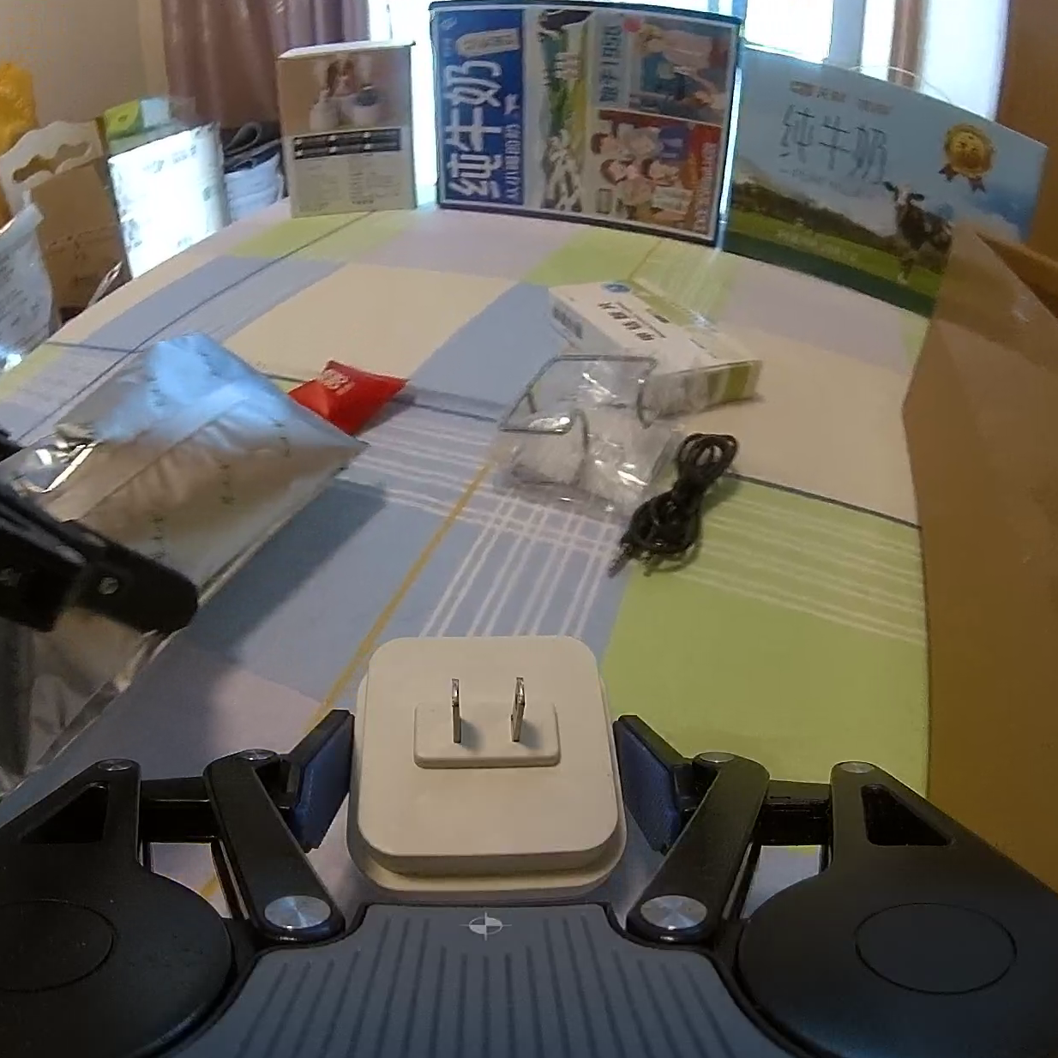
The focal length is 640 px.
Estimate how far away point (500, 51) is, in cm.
43.1
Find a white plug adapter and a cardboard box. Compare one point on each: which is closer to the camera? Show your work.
White plug adapter: at (512, 806), depth ≈ 11.2 cm
Cardboard box: at (340, 94), depth ≈ 47.9 cm
Compare the depths: 11.2 < 47.9
Closer: white plug adapter
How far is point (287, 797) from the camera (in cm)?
9.4
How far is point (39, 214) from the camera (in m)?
0.819
